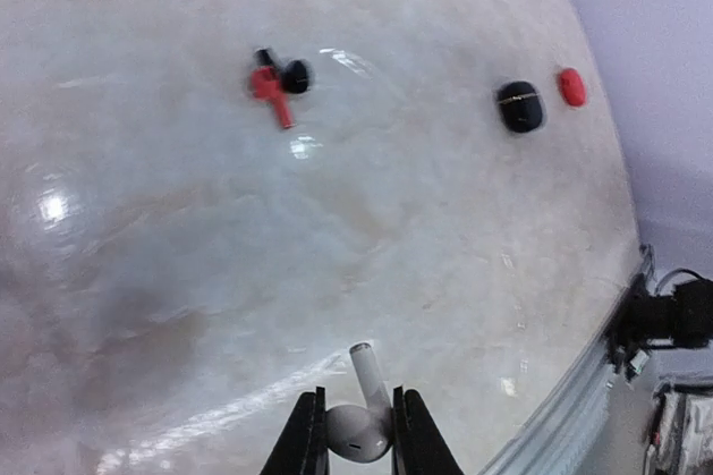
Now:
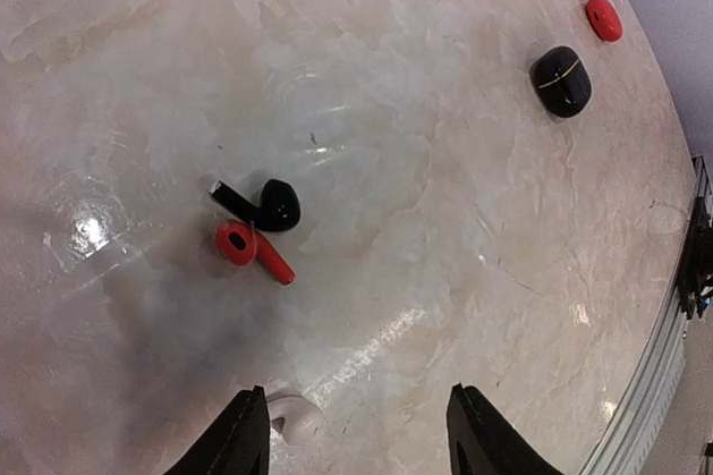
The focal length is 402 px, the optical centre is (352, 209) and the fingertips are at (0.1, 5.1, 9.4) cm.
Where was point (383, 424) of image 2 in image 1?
[323, 282]
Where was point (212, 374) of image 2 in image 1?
[213, 167]
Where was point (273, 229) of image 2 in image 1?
[287, 89]
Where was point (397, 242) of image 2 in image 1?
[368, 147]
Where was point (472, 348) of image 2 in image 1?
[409, 259]
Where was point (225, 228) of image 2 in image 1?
[258, 70]
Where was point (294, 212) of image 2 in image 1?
[304, 83]
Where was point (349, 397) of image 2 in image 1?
[304, 241]
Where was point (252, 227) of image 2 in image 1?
[275, 77]
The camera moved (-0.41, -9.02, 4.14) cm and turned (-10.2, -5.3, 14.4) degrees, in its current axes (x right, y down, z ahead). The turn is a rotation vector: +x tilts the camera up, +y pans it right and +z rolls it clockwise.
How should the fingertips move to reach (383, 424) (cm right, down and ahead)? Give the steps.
Same point in image 1: (323, 282)
Lens distortion: too large to triangulate
Depth by eye ≈ 15.3 cm
Right of the camera ≈ 1.3 cm
Down from the camera ≈ 9.1 cm
From the fingertips = (right, down, depth) - fingertips = (1.3, 9.1, 15.3) - (0.1, 5.1, 9.4) = (1.2, 4.0, 5.9) cm
Between the fingers? no
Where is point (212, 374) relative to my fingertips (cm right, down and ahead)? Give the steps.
Same point in image 1: (213, 167)
Lens distortion: too large to triangulate
Depth by eye ≈ 12.5 cm
Right of the camera ≈ -4.8 cm
Down from the camera ≈ 5.7 cm
From the fingertips = (right, down, depth) - fingertips = (-4.8, 5.7, 12.5) - (0.1, 5.1, 9.4) = (-4.9, 0.6, 3.1) cm
Between the fingers? no
